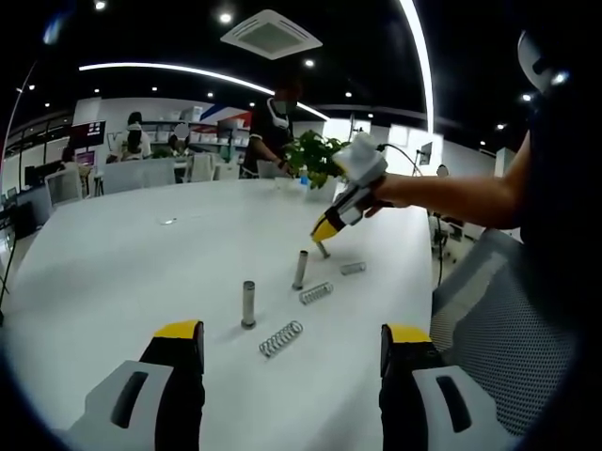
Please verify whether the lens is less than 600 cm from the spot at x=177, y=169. yes
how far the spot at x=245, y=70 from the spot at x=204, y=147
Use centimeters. about 206.3 cm
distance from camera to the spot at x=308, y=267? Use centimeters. about 34.0 cm
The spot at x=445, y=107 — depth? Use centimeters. about 266.3 cm
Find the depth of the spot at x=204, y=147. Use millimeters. about 4081 mm
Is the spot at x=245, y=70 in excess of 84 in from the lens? yes
